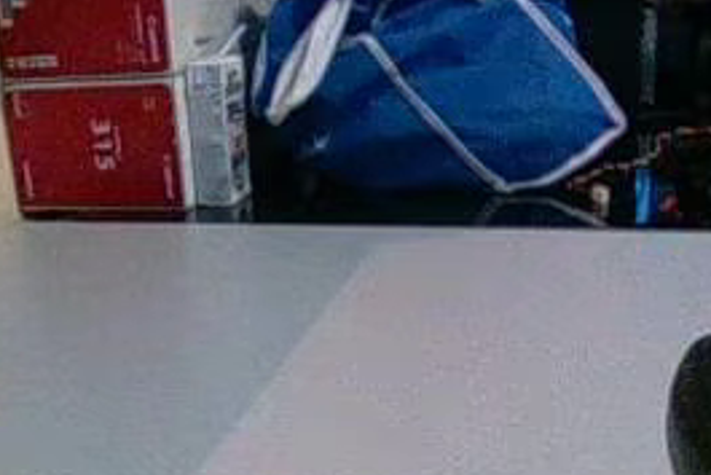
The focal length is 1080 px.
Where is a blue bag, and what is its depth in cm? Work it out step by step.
Position in the image: (419, 68)
Endpoints: (267, 33), (577, 54)
Span in the image = sqrt((577 - 267)^2 + (54 - 33)^2) = 311 px
True span ≈ 22.5 cm
Depth = focal length * true span / span in the image = 1080 * 22.5 / 311 = 78.1 cm
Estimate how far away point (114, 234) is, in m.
0.755
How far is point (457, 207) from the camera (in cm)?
77.5
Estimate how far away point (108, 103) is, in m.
0.809
